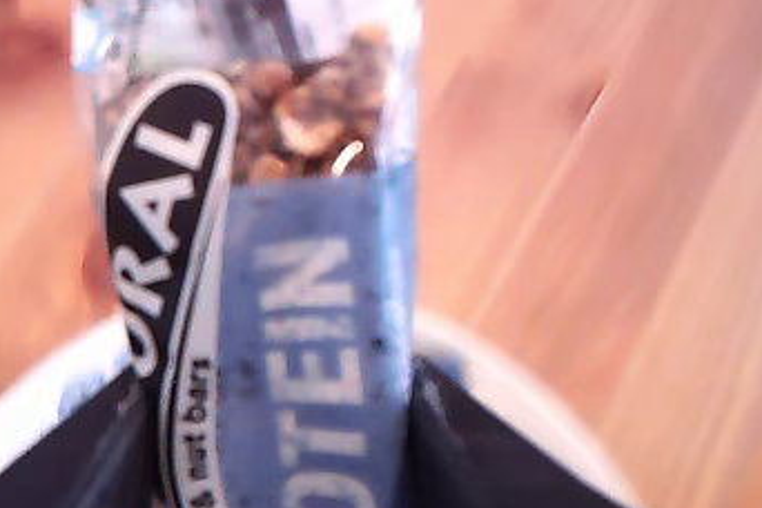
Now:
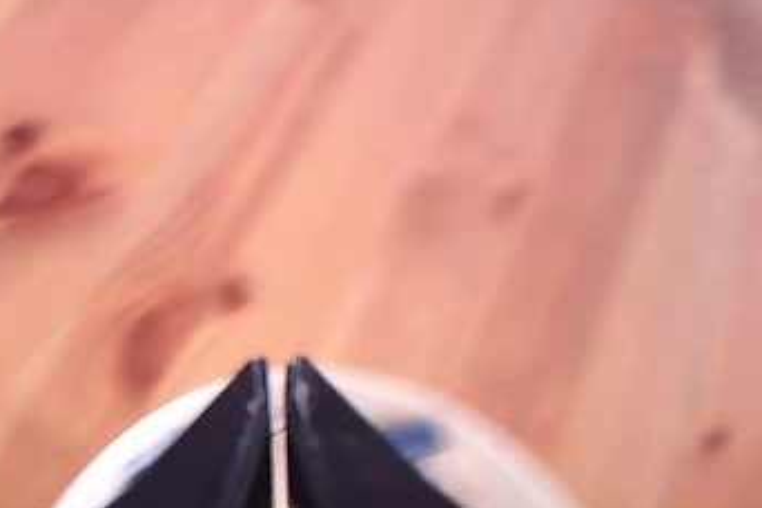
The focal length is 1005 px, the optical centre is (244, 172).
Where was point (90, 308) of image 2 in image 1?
[56, 195]
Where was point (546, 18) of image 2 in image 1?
out of view
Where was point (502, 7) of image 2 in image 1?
out of view
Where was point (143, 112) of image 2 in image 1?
out of view
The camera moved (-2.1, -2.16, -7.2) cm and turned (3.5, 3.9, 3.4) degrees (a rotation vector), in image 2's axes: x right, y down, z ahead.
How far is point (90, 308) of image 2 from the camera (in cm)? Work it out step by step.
In image 1: (56, 195)
Lens distortion: small
Without the rotation = (56, 195) rotated by (-3.5, -3.9, -3.4) degrees = (-13, 271)
Parallax in x = -13 − 90 = -103 px
Pixels from centre = -13 − 244 = -257 px
Depth = (focal length × move right − pixels from centre × move ahead) ÷ parallax = (1005 × (-2.1) − (-257) × (-7.2)) ÷ (-103) = (-2110.5 − 1850.4) ÷ (-103) = -3960.9 ÷ (-103) = 38.5 cm
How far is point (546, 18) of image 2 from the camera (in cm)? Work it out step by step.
In image 1: out of view, so can't triangulate
Estimated depth ≈ 48.4 cm
